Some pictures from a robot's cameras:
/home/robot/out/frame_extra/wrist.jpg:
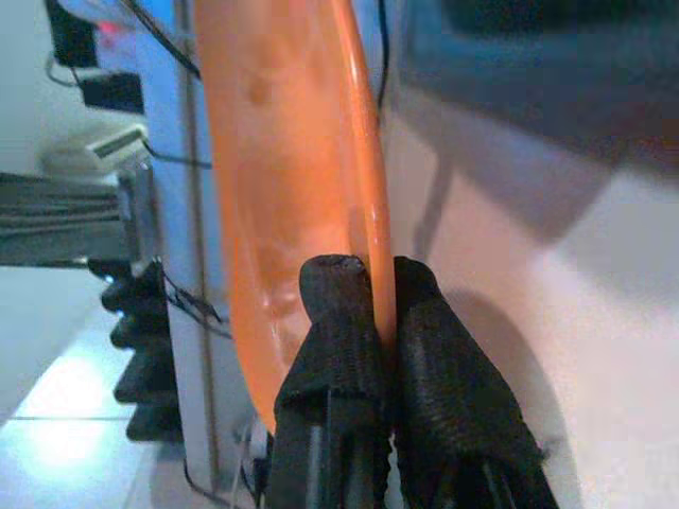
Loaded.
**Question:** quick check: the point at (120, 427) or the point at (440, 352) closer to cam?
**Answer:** point at (440, 352)

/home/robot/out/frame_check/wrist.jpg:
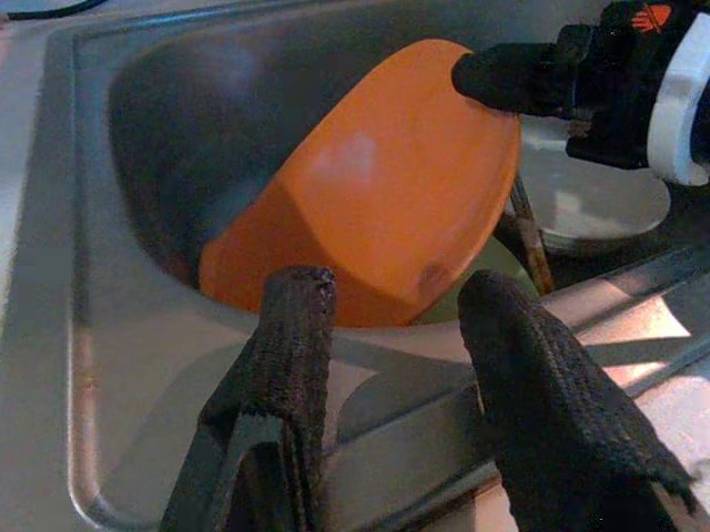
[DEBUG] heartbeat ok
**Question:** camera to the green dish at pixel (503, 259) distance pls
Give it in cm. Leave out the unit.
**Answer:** 36.0

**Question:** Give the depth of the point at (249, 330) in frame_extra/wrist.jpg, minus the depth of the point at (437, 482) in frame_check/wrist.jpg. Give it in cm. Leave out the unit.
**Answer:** 15.3

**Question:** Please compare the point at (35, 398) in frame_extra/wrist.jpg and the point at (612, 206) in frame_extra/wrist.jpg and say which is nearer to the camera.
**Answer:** point at (612, 206) in frame_extra/wrist.jpg

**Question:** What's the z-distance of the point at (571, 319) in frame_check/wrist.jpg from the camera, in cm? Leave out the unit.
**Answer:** 13.4

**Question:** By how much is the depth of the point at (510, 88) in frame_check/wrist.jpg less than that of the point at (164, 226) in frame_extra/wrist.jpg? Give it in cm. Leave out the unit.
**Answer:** 25.4

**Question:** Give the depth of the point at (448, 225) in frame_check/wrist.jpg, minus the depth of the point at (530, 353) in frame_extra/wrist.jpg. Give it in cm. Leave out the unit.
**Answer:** 10.6

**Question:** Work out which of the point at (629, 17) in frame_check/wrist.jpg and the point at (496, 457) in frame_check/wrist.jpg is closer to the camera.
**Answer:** point at (496, 457) in frame_check/wrist.jpg

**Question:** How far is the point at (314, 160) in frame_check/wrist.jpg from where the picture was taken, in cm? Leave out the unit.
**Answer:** 35.3

